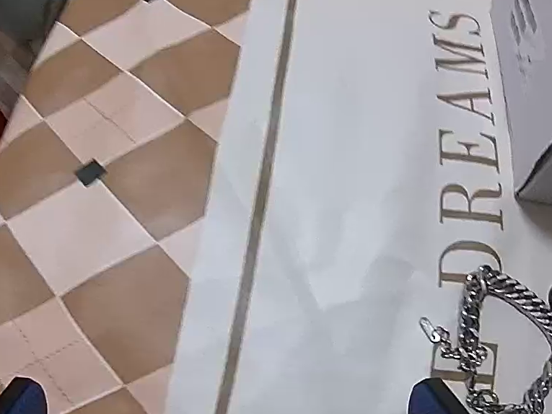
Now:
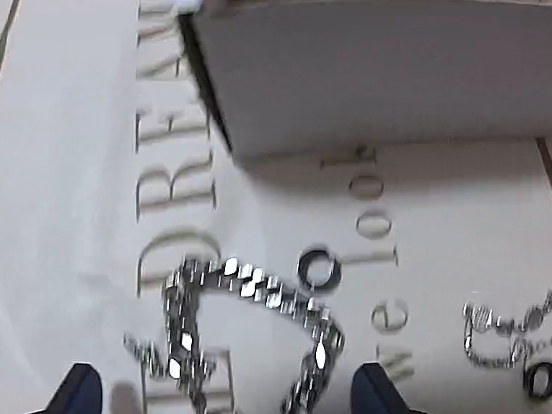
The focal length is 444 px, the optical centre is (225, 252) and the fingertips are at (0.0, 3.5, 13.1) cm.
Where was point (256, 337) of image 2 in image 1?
[517, 338]
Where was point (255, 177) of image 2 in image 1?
[528, 215]
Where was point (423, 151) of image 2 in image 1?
out of view
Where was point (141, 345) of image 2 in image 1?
[436, 328]
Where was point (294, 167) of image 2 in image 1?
out of view
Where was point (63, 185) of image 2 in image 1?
[373, 172]
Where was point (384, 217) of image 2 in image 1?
out of view
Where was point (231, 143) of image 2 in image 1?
[525, 188]
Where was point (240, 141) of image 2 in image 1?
[533, 189]
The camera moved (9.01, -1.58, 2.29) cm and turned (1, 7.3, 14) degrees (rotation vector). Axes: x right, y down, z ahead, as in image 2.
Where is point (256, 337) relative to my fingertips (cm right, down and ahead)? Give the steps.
Same point in image 1: (517, 338)
Lens distortion: too large to triangulate
Depth by eye ≈ 13.2 cm
Right of the camera = (x - centre x) · depth / focal length = (256 - 225) · 13.2 / 444 = 0.9 cm
Down from the camera = (y - centre y) · depth / focal length = (337 - 252) · 13.2 / 444 = 2.5 cm
From the fingertips = (right, down, depth) - fingertips = (0.9, 2.5, 13.2) - (0.0, 3.5, 13.1) = (0.9, -1.0, 0.1) cm
Would closing now pinch that exact spot? yes
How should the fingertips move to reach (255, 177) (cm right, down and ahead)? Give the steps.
Same point in image 1: (528, 215)
Lens distortion: too large to triangulate
Depth by eye ≈ 14.6 cm
Right of the camera = (x - centre x) · depth / focal length = (255 - 225) · 14.6 / 444 = 1.0 cm
Down from the camera = (y - centre y) · depth / focal length = (177 - 252) · 14.6 / 444 = -2.5 cm
From the fingertips = (right, down, depth) - fingertips = (1.0, -2.5, 14.6) - (0.0, 3.5, 13.1) = (1.0, -6.0, 1.5) cm
Would closing now pinch that exact spot? no
